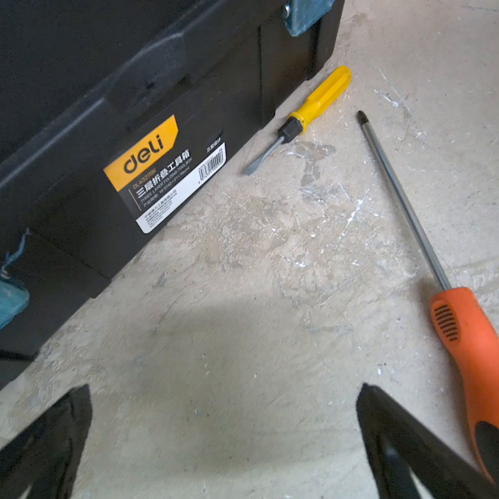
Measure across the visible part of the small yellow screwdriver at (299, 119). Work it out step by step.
True size ≈ 12.7 cm
Edge pixels: (245, 174), (349, 70)
Size in the image = √((349 − 245)² + (174 − 70)²) = 147 px
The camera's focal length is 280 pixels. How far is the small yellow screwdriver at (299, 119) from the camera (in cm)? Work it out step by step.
Depth = focal length × true size / size in the image = 280 × 12.7 / 147 = 24.2 cm
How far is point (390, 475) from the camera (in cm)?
8.1
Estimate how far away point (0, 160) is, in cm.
10.7
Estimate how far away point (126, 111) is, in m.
0.126
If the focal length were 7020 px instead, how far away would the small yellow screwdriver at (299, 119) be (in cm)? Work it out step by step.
Depth = focal length × true size / size in the image = 7020 × 12.7 / 147 = 606.5 cm
